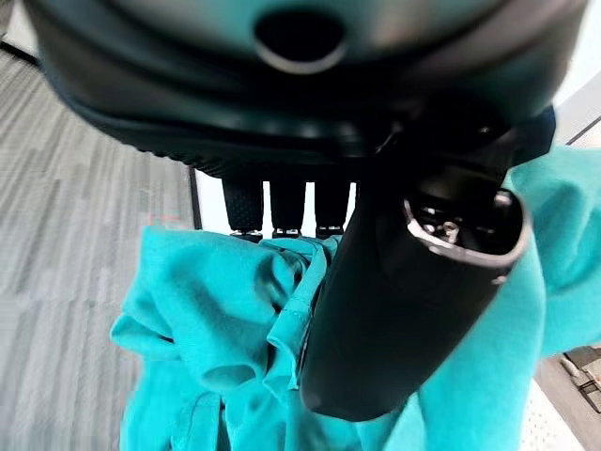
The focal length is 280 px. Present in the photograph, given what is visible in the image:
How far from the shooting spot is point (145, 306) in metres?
0.109

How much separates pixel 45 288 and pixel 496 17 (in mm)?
760

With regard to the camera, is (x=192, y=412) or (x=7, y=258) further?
(x=7, y=258)

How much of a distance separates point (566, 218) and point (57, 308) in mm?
743

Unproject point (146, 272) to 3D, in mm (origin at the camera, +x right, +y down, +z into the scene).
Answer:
(-60, 13, 103)

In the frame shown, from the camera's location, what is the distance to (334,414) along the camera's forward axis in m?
0.086

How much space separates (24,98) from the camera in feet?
2.650

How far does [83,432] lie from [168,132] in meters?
0.624

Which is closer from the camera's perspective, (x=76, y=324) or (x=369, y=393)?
(x=369, y=393)

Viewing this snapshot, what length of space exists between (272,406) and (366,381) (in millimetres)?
49

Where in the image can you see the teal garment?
(226, 309)

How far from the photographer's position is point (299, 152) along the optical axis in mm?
61

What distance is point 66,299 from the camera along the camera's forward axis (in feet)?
1.847

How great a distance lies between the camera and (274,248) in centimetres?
12.4

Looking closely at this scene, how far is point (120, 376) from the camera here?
539 mm

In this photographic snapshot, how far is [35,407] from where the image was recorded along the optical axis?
436 mm

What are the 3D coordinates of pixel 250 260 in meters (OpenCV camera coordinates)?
(-0.024, 0.009, 0.108)

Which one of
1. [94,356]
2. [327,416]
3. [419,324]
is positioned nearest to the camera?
[419,324]
